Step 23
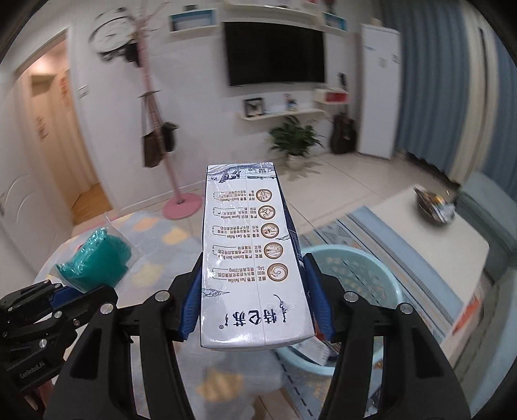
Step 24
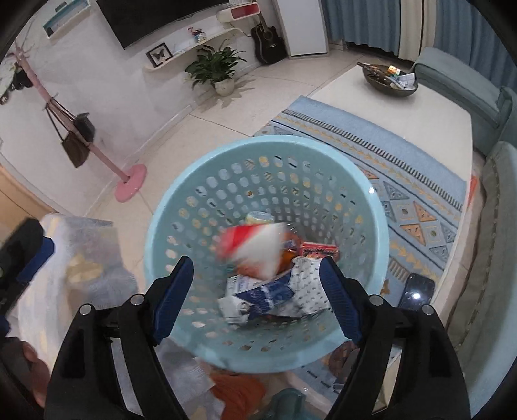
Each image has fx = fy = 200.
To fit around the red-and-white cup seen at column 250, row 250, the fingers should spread nine centimetres.
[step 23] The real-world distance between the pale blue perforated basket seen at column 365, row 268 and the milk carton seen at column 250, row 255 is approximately thirty-six centimetres.
